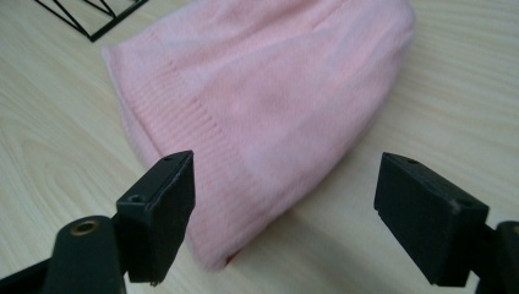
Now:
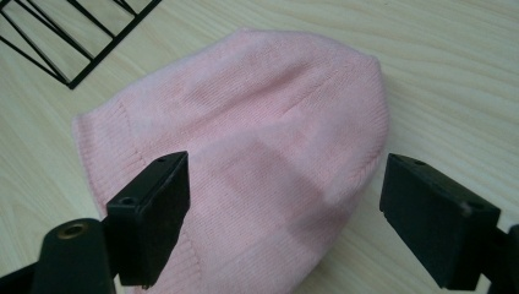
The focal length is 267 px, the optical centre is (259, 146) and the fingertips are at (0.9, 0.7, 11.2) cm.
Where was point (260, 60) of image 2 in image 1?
out of view
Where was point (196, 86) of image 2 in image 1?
[232, 5]
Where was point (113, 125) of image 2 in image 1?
[144, 49]
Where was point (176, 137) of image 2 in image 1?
[210, 51]
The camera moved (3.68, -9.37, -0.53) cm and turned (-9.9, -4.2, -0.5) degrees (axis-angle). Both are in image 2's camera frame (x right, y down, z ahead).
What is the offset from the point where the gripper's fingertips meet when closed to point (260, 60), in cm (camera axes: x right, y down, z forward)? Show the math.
Match in image 1: out of view, so can't triangulate
Estimated depth ≈ 17.0 cm
Right of the camera = (x - centre x) · depth / focal length = (260 - 259) · 17.0 / 267 = 0.1 cm
Down from the camera = (y - centre y) · depth / focal length = (60 - 146) · 17.0 / 267 = -5.5 cm
From the fingertips = (right, down, depth) - fingertips = (0.1, -5.5, 17.0) - (0.9, 0.7, 11.2) = (-0.8, -6.2, 5.8) cm
If I closed now, would that point be between the fingertips? no
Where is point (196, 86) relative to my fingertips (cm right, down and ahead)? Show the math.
Match in image 1: (232, 5)
Lens distortion: small
With the camera's turn undone = (232, 5) rotated by (9.9, 4.2, 0.5) degrees = (251, -60)
Shift in y = -60 - 86 = -146 px
Pixels from centre = -60 - 146 = -206 px
Depth = (focal length · move down - pixels from centre · move ahead) / shift = (267 · (-9.37) - (-206) · (-0.53)) / (-146) = (-2501.79 - 109.18) / (-146) = -2610.97 / (-146) = 17.9 cm
Right of the camera = (x - centre x) · depth / focal length = (196 - 259) · 17.9 / 267 = -4.2 cm
Down from the camera = (y - centre y) · depth / focal length = (86 - 146) · 17.9 / 267 = -4.0 cm
From the fingertips = (right, down, depth) - fingertips = (-4.2, -4.0, 17.9) - (0.9, 0.7, 11.2) = (-5.1, -4.7, 6.7) cm
If I closed now, would that point be between the fingertips? no
